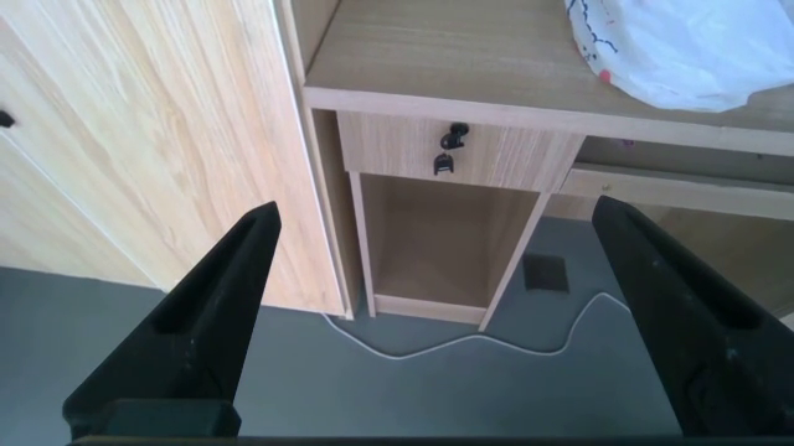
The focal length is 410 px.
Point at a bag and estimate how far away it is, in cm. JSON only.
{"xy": [690, 53], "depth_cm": 35.5}
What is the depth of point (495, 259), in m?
0.857
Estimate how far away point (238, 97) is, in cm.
43.9
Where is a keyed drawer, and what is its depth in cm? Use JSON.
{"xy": [514, 159], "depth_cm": 48.8}
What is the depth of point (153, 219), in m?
0.669
